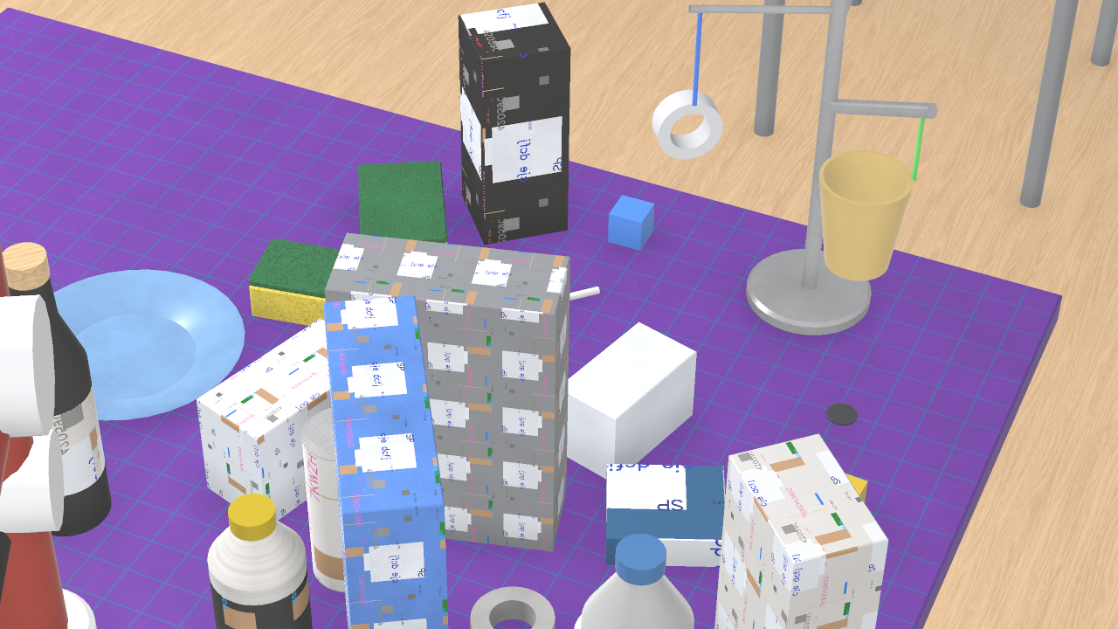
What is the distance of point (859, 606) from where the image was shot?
1.372 metres

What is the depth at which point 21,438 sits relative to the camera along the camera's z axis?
52.38 inches

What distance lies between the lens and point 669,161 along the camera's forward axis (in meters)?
2.990

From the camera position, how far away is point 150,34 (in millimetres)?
3222

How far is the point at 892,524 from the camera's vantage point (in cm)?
158.3

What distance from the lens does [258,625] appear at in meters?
1.419

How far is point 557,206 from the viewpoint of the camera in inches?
71.96

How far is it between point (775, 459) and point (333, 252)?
1.659 feet

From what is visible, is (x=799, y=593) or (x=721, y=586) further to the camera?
(x=721, y=586)

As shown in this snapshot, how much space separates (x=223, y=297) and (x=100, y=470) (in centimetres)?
23.6

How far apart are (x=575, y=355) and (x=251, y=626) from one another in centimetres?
40.7

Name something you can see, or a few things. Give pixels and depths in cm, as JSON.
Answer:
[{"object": "coin", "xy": [842, 414], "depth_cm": 167.1}]

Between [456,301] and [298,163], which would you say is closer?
[456,301]

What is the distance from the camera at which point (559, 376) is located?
4.847ft

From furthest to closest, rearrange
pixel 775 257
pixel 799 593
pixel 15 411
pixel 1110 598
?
pixel 1110 598 > pixel 775 257 > pixel 799 593 > pixel 15 411

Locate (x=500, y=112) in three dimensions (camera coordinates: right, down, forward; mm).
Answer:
(-46, -162, 1750)

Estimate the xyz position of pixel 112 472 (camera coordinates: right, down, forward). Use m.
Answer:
(-0.330, 0.116, 1.616)

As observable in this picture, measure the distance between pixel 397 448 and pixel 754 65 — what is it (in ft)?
6.637
